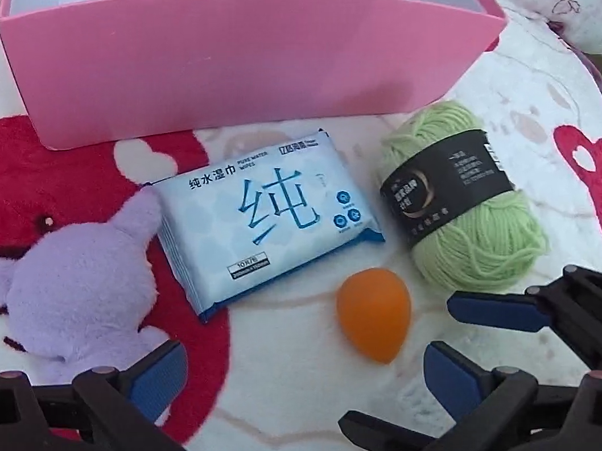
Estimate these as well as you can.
Query: If the green yarn were turned to face the orange teardrop sponge, would it be facing to the left or right in the photo?
Result: left
Query: Rotate the picture 270 degrees clockwise. Does the orange teardrop sponge end up below or above the purple plush?
Result: above
Query: If the green yarn and the purple plush swapped places, which way would the green yarn have to move across the image, left or right?
Result: left
